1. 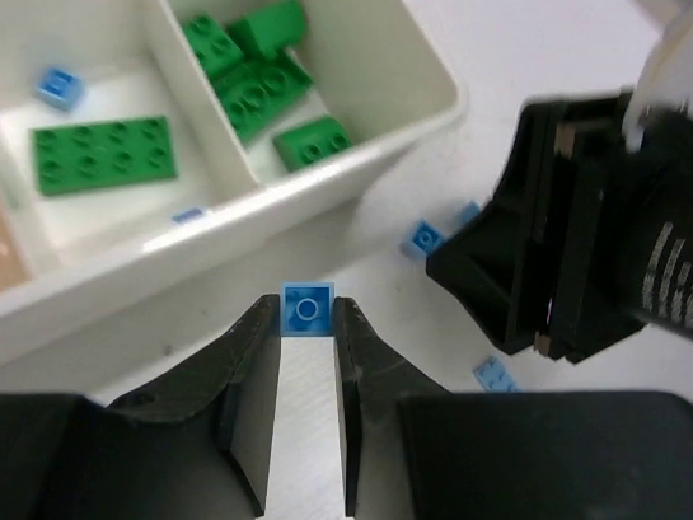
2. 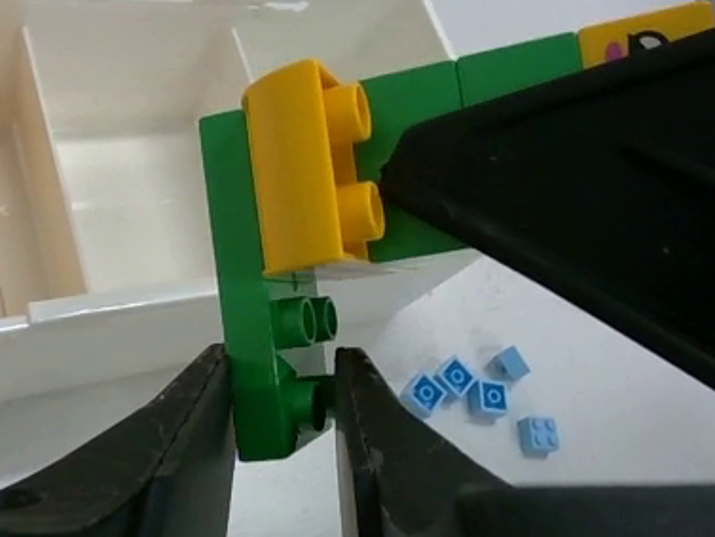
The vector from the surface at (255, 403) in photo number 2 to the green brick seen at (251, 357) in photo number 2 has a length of 0.8 centimeters.
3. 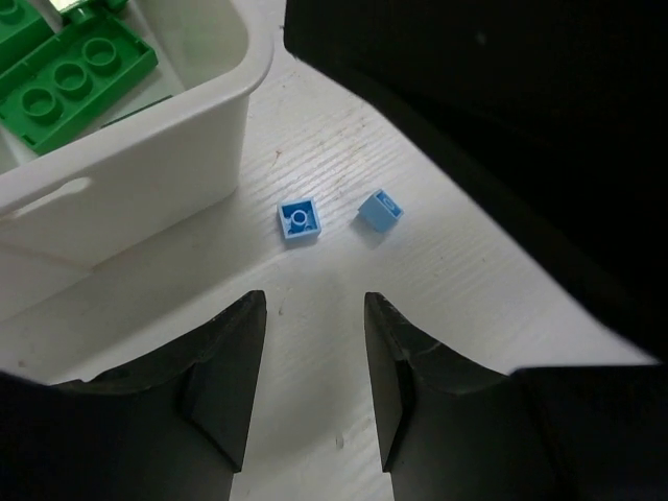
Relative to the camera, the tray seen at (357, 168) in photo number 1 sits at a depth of 18.5 centimeters.
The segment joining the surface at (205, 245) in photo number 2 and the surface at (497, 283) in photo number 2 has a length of 16.5 centimeters.
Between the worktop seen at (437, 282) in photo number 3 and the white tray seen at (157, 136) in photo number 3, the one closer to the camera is the white tray.
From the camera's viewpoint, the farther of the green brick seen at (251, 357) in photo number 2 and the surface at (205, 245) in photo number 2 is the surface at (205, 245) in photo number 2.
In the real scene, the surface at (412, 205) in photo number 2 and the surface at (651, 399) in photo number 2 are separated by 35.2 centimeters, point to point.
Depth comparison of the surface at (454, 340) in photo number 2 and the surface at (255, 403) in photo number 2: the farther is the surface at (454, 340) in photo number 2.
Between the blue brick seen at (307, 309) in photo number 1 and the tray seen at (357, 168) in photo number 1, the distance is 6.6 centimeters.
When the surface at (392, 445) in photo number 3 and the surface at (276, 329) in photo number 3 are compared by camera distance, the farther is the surface at (276, 329) in photo number 3.
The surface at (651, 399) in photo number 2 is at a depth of 42.1 centimeters.
